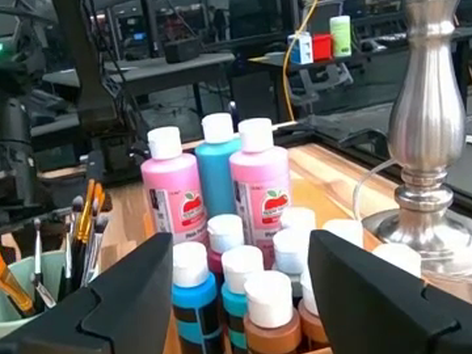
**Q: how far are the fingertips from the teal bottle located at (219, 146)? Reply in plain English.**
The distance from the fingertips to the teal bottle located at (219, 146) is 0.280 m.

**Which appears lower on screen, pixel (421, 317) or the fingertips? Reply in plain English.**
Pixel (421, 317) is lower in the frame.

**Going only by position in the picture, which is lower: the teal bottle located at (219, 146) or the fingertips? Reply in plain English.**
The fingertips are lower in the picture.

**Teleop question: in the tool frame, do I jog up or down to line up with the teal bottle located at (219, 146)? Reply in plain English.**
For pointing at the teal bottle located at (219, 146), the required vertical shift in the tool frame is down.

